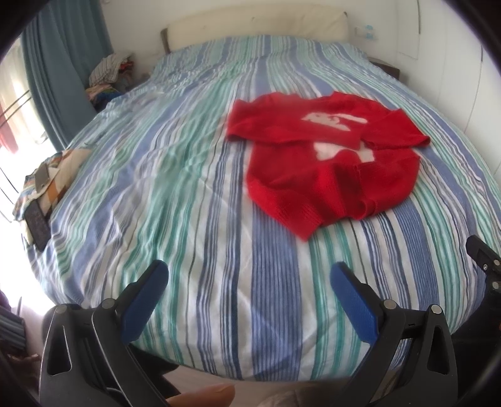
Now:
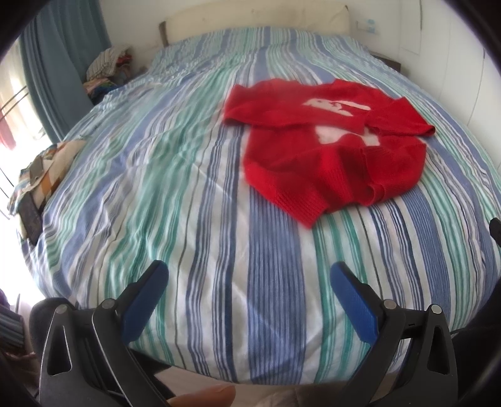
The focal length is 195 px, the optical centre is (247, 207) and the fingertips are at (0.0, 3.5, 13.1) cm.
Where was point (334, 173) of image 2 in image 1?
[329, 190]
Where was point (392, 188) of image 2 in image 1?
[383, 202]
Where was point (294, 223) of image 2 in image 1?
[292, 236]
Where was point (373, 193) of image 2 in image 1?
[364, 208]
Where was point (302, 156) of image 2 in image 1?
[300, 173]
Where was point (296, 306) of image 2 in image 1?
[293, 310]
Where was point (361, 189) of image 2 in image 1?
[354, 204]
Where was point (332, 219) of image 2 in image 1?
[327, 232]
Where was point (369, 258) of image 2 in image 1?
[360, 268]
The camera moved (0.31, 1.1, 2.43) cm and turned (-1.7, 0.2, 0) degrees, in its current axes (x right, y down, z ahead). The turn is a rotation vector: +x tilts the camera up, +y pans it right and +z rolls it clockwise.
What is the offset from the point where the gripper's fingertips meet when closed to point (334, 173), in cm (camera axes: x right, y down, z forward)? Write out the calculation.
Same point in image 1: (329, 190)
Lens distortion: too large to triangulate
Estimated depth: about 21.6 cm
Right of the camera: about 10.4 cm
Down from the camera: about -4.0 cm
Offset = (right, down, depth) - fingertips = (10.4, -4.0, 21.6) - (0.0, 3.5, 13.1) = (10.4, -7.5, 8.5) cm
Would the fingertips close on that exact spot? no
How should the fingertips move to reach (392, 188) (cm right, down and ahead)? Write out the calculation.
Same point in image 1: (383, 202)
Lens distortion: too large to triangulate
Estimated depth: about 19.2 cm
Right of the camera: about 18.0 cm
Down from the camera: about -2.3 cm
Offset = (right, down, depth) - fingertips = (18.0, -2.3, 19.2) - (0.0, 3.5, 13.1) = (18.0, -5.8, 6.1) cm
Would the fingertips close on that exact spot? no
